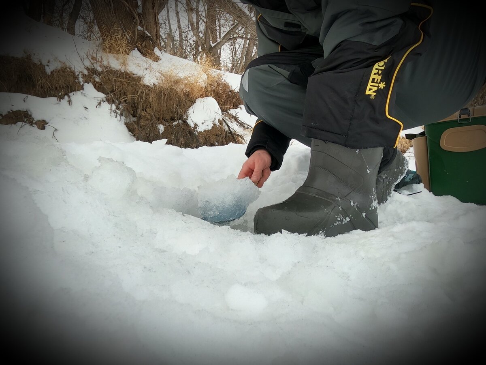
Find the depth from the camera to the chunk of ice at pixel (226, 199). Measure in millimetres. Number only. 792
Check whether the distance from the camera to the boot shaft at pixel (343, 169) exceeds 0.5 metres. yes
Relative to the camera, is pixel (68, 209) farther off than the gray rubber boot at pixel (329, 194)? no
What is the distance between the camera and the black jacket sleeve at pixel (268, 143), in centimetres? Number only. 100.7
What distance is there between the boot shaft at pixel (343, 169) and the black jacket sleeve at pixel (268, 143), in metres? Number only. 0.310
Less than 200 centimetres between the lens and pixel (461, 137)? yes
